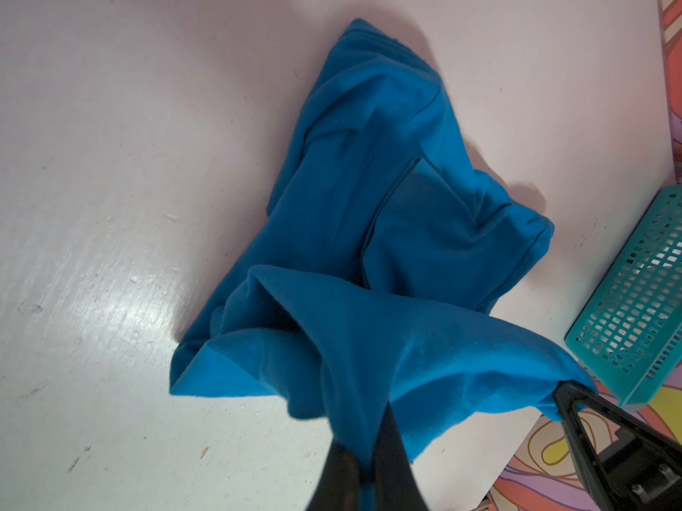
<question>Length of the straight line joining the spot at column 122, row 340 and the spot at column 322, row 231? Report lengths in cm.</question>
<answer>Somewhere around 12 centimeters.</answer>
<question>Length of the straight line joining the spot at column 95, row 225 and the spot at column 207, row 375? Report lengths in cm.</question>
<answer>Somewhere around 9 centimeters.</answer>
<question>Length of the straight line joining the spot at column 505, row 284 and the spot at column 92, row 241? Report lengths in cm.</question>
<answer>Somewhere around 29 centimeters.</answer>
